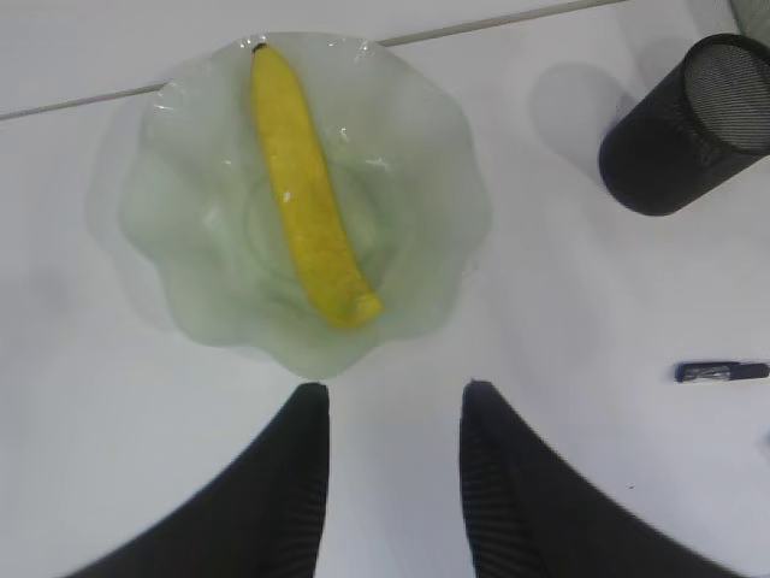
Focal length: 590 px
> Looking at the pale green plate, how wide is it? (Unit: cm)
21.0 centimetres
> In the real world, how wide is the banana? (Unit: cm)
3.7 centimetres
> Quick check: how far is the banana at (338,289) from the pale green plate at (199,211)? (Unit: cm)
11.4 centimetres
